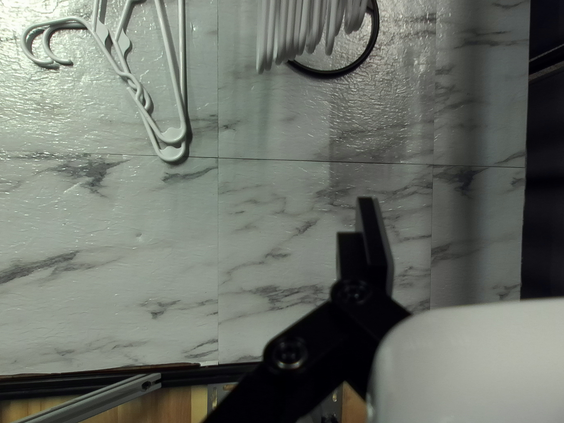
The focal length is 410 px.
**Question:** How far off is the point at [50, 369] from whoever took this picture?
**Answer:** approximately 54.5 cm

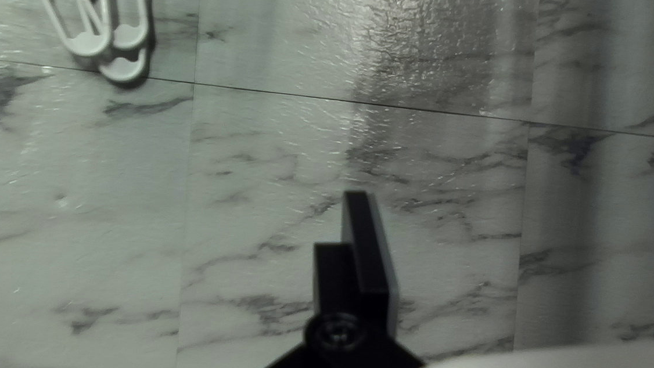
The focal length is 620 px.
**Question:** How far off is the point at [596, 358] from whoever took this picture?
**Answer:** approximately 7.7 cm

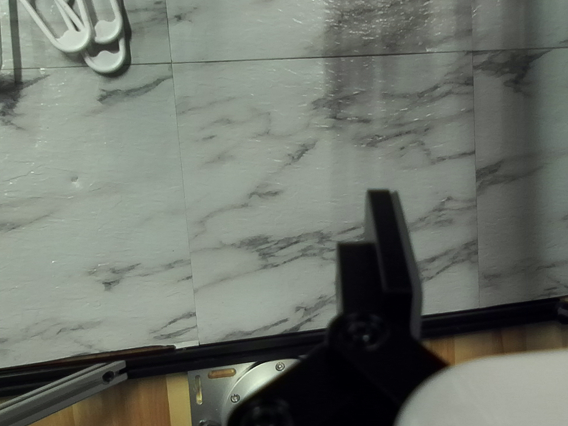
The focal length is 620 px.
**Question:** How far off is the point at [260, 213] from whoever took this picture?
**Answer:** approximately 62.7 cm

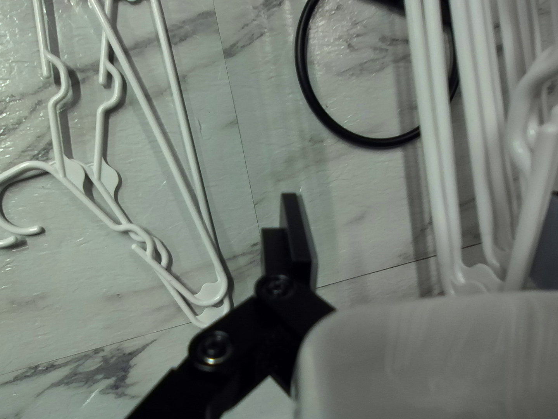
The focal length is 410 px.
**Question:** How far off is the point at [414, 326] from whoever took this picture?
**Answer:** approximately 7.4 cm

